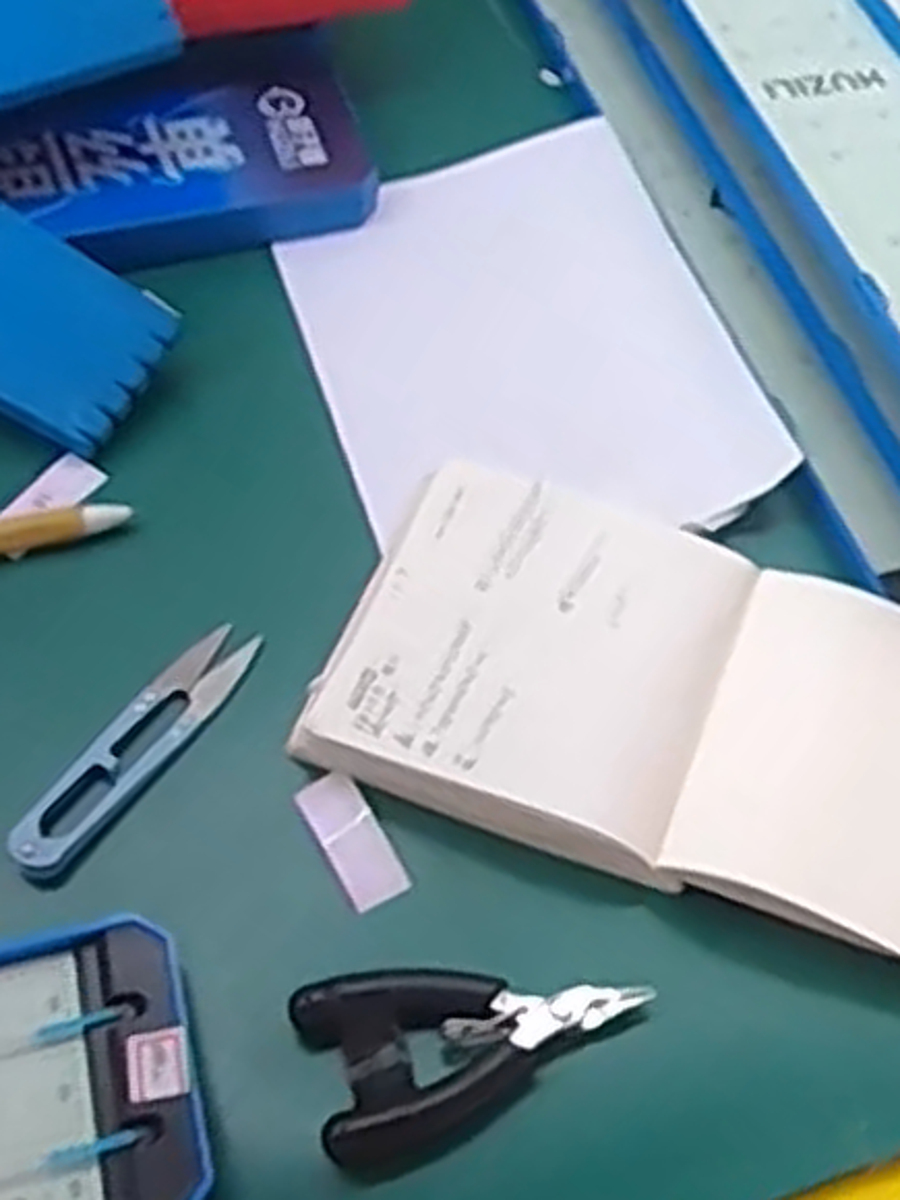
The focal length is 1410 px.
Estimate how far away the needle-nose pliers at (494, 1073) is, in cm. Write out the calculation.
Edge pixels: (346, 1076), (656, 995)
Real span parallel to the image plane ≈ 8.9 cm
Apparent span = √((656 - 346)² + (1076 - 995)²) = 320 px
Depth = focal length × real span / apparent span = 1410 × 8.9 / 320 = 39.2 cm
